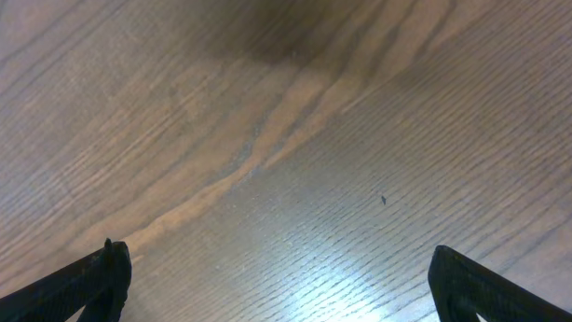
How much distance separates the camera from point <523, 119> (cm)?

Around 21.3 cm

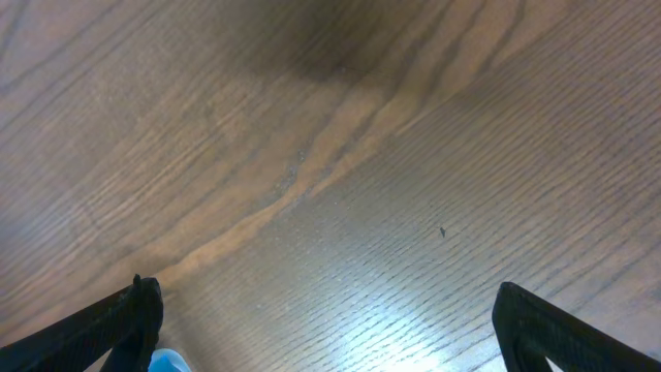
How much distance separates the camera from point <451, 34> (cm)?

Around 22.2 cm

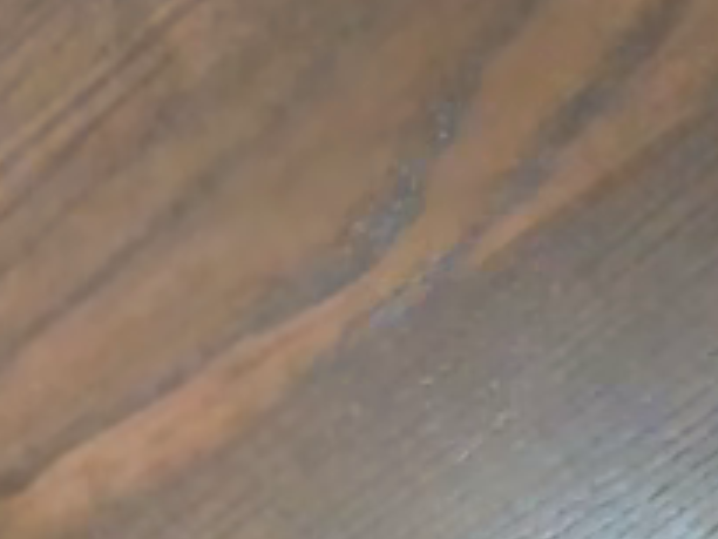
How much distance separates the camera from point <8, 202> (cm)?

Around 28.3 cm

